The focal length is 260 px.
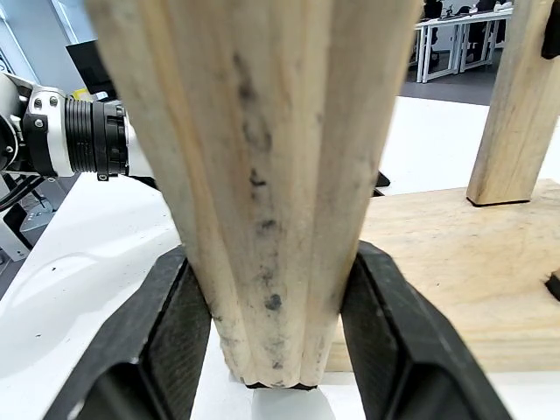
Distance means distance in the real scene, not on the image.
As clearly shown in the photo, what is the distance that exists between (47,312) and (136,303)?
0.263 metres

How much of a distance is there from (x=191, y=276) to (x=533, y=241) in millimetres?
208

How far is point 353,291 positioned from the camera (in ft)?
0.238

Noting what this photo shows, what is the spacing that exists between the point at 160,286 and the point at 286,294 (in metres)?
0.032

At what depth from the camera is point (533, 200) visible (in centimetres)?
20.1

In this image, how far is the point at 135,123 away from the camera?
0.048 metres

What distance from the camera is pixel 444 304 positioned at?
0.141 metres

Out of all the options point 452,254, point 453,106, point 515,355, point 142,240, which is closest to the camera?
point 515,355

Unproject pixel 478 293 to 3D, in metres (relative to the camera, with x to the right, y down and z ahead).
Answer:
(0.107, 0.036, 0.142)

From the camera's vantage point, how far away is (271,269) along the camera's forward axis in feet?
0.215

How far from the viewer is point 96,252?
0.311m

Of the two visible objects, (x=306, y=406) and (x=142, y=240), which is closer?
(x=306, y=406)

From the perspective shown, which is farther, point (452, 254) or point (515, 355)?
point (452, 254)

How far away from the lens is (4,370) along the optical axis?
7.80 inches

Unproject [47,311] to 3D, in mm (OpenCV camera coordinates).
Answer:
(-213, 78, 245)

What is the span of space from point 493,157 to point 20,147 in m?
0.356

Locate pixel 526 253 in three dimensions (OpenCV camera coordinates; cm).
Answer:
(15.1, 1.6, 16.0)

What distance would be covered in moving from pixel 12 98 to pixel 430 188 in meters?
0.379

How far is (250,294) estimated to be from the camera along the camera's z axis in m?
0.072

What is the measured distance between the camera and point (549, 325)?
0.398 ft

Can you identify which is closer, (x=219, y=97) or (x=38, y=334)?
(x=219, y=97)

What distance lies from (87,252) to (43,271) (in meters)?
0.049

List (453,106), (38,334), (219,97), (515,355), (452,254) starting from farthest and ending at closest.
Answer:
(453,106) → (38,334) → (452,254) → (515,355) → (219,97)
